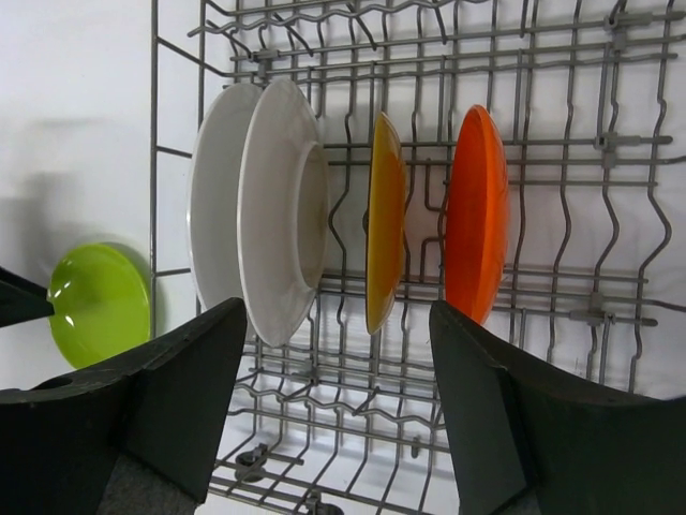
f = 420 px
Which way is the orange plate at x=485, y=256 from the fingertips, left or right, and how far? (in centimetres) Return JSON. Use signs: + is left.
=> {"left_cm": -7.1}
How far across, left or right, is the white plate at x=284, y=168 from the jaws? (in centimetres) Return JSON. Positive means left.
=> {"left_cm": 3.4}
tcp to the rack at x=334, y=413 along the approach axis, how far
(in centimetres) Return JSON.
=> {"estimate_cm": 5.6}
